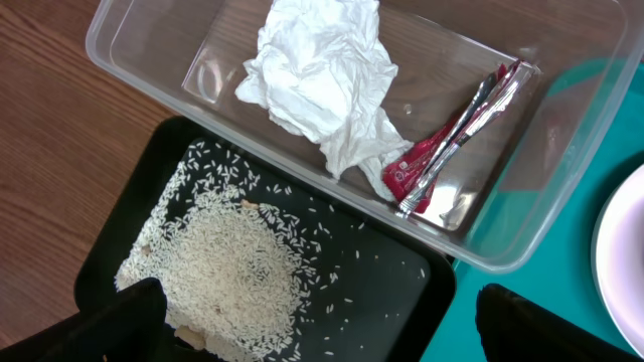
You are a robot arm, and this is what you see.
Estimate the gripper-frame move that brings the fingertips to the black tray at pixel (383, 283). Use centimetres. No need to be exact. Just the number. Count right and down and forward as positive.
5, 13, 14
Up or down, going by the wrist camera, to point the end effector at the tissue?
up
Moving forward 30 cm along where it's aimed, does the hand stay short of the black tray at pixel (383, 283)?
no
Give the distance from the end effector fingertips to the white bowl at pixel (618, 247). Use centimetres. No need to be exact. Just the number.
27
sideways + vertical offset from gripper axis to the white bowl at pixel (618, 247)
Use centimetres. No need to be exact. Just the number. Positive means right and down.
22, 8
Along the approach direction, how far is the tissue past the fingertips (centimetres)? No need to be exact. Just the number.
21
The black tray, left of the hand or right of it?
right
